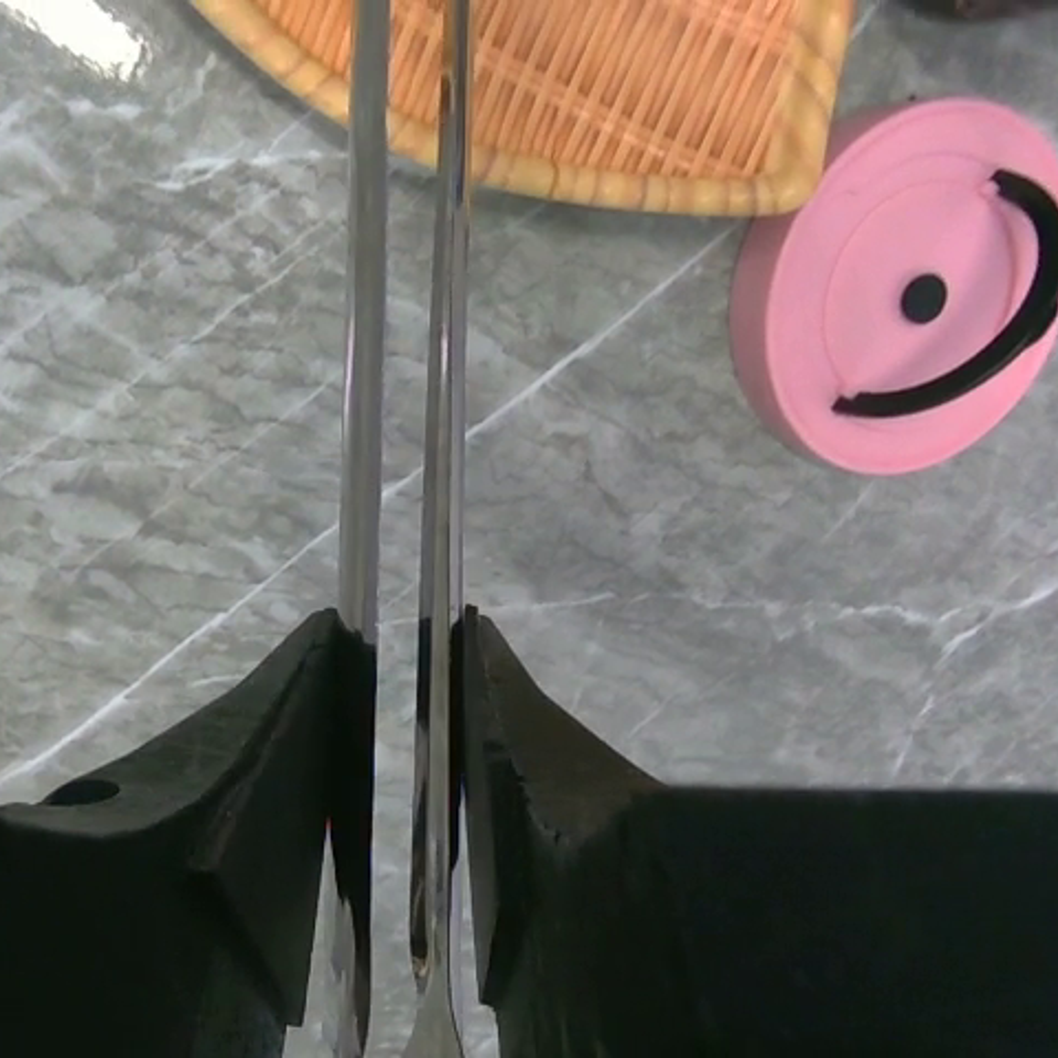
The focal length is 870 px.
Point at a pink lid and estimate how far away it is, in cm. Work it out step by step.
Position in the image: (909, 289)
Opposite edges: (779, 436), (1041, 132)
Apparent size = √((1041 - 779)² + (436 - 132)²) = 401 px
Physical size ≈ 12.4 cm
Depth = focal length × physical size / apparent size = 870 × 12.4 / 401 = 26.9 cm
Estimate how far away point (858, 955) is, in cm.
3.0
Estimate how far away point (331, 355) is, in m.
0.26
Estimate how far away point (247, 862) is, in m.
0.08
